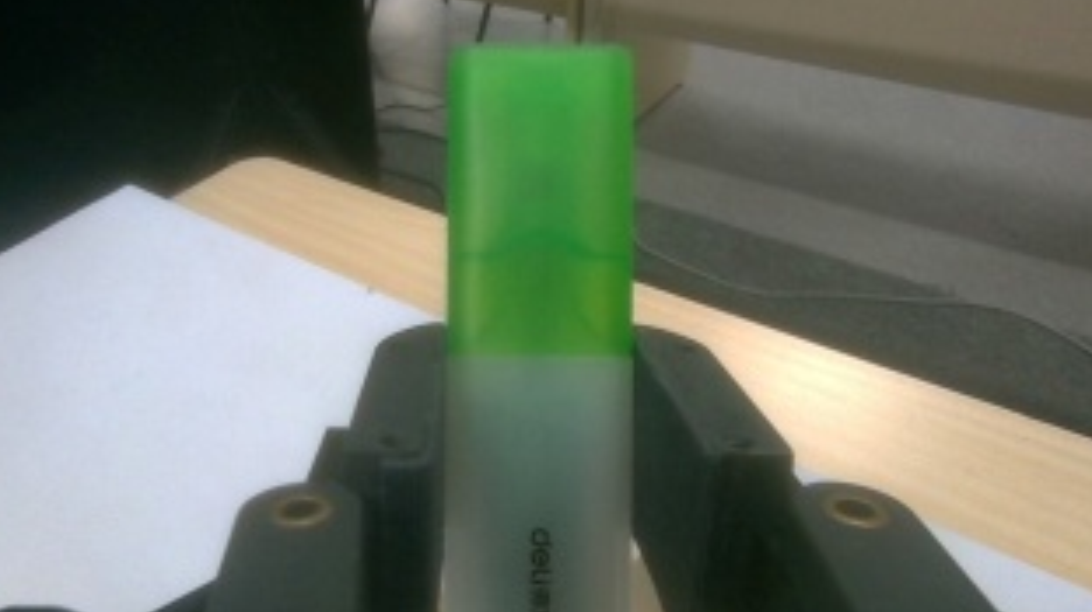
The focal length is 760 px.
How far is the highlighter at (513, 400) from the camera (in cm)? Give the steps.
Physical size ≈ 1.9 cm
Opposite edges: (449, 400), (628, 400)
Size in the image = 628 − 449 = 179 px
Depth = focal length × physical size ÷ size in the image = 760 × 1.9 ÷ 179 = 8.1 cm
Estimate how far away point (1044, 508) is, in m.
0.294
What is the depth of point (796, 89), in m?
2.094
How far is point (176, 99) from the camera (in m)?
1.112
